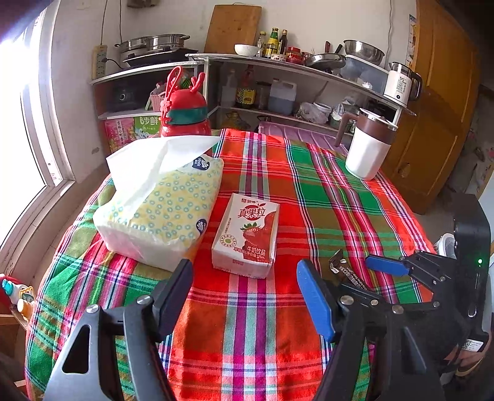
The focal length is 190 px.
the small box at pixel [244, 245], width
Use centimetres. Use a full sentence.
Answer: To grasp the small box at pixel [244, 245], the gripper must open about 5.0 centimetres.
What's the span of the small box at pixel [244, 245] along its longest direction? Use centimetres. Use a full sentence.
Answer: The maximum extent of the small box at pixel [244, 245] is roughly 7.6 centimetres.
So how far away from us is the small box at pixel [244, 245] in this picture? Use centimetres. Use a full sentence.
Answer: The depth of the small box at pixel [244, 245] is 15.7 centimetres.
